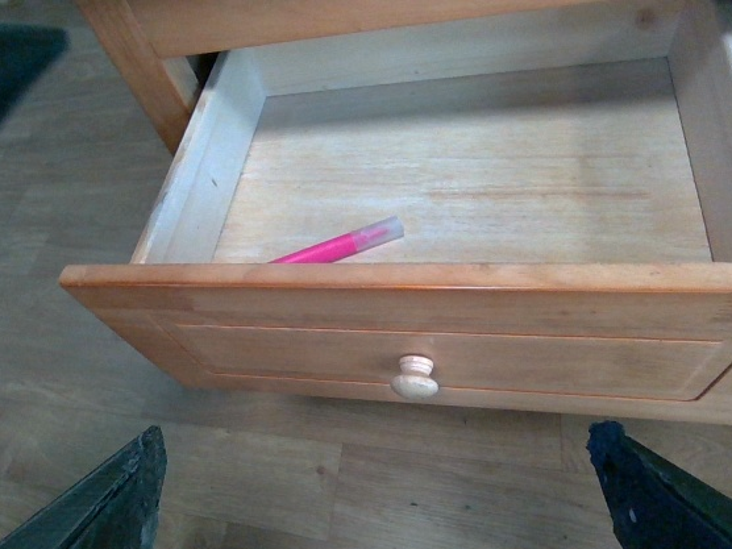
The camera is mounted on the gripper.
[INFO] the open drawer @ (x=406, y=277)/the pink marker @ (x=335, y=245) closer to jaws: The open drawer.
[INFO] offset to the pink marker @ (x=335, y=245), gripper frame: Left: 0.3 cm, down: 6.7 cm, forward: 26.7 cm.
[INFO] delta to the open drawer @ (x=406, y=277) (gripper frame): Right: 2.5 cm, down: 2.5 cm, forward: 12.7 cm.
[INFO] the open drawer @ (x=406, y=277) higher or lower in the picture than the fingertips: Higher.
